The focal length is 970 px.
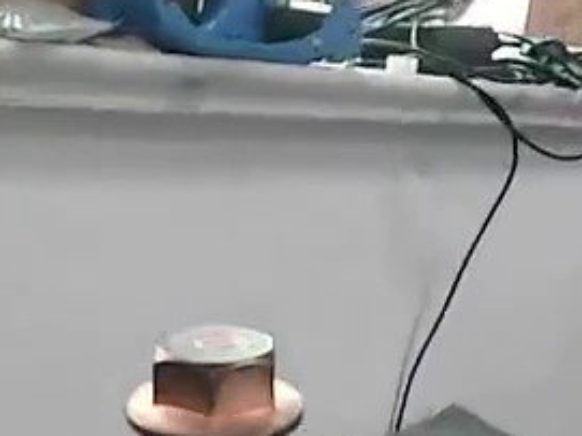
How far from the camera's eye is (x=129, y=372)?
534mm

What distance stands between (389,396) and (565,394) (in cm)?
24.9

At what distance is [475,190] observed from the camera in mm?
719

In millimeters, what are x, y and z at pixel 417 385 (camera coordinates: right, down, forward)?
(95, 126, 724)

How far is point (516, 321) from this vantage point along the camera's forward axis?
0.797 m

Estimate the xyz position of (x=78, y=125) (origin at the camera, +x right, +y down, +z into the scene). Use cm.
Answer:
(-10.5, -4.5, 48.0)

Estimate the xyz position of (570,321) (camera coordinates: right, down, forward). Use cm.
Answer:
(24.3, 9.1, 85.5)

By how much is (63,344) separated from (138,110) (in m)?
0.128

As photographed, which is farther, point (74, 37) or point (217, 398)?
point (74, 37)

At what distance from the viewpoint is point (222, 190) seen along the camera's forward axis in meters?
0.553

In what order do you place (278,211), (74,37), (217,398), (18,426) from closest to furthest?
(217,398) → (74,37) → (18,426) → (278,211)

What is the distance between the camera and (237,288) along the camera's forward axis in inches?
22.73

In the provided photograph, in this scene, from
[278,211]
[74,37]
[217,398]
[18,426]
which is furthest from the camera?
[278,211]

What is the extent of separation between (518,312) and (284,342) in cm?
26.1

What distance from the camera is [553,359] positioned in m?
0.850

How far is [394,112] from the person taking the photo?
2.022 ft

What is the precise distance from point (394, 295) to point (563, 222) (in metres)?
0.203

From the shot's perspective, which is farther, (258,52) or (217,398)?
(258,52)

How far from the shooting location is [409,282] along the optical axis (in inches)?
27.17

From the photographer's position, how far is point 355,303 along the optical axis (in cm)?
65.6

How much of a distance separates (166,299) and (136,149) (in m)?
0.089

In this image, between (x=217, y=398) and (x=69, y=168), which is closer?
(x=217, y=398)

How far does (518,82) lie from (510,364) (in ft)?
0.777
